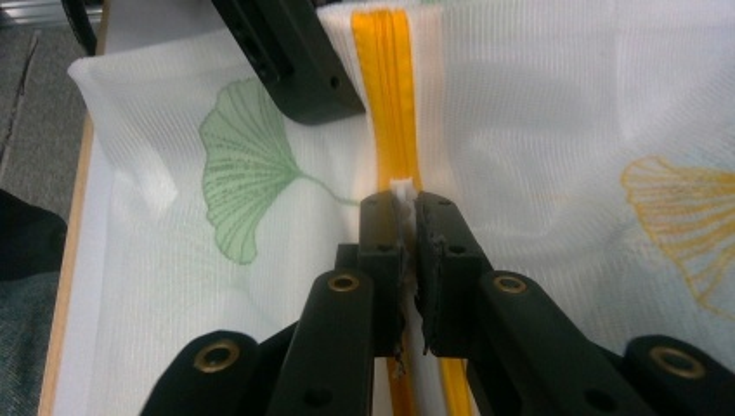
Pick the nearer of the point at column 111, row 283 and the point at column 25, row 396.

point at column 111, row 283

Find the depth of the point at column 543, row 243. (Unit: inches)

4.2

Report the depth value at the point at column 342, row 276. (Unit: inches)

2.9

Is the point at column 51, row 231 or is the point at column 162, row 85 the farther one from the camera?

point at column 51, row 231

Tell me the distance from the viewpoint to the point at column 299, row 231. (Unit: inches)

4.2

distance the point at column 543, row 243 and the point at column 342, row 276
(Unit: inches)

2.5

Measure how far the point at column 299, row 231 and the point at column 25, row 396 are from each other. (Unit: inches)

6.6

What's the spatial distance between the point at column 162, row 85 and the point at column 111, row 283? (Unit: inches)

2.5

